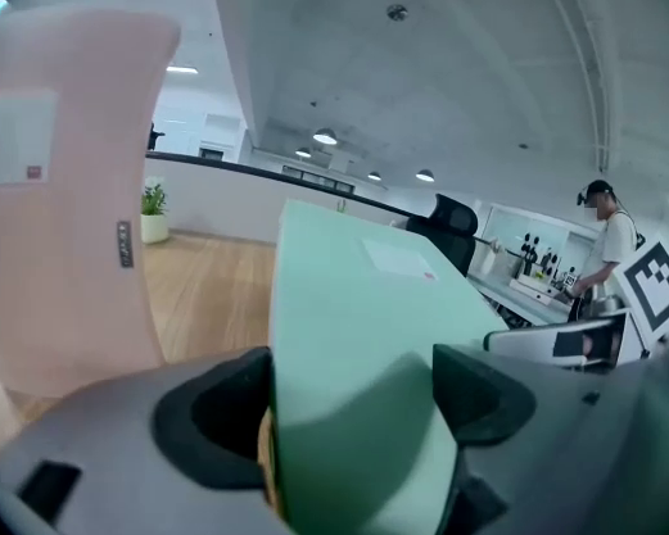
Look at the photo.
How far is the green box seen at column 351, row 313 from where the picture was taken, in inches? About 4.1 inches.
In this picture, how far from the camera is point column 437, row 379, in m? About 0.076 meters.
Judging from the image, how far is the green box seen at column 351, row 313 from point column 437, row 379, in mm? About 54 millimeters.
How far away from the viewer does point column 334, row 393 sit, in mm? About 77 millimeters.
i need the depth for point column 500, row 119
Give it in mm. About 2302 millimeters.
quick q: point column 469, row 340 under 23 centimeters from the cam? Yes.
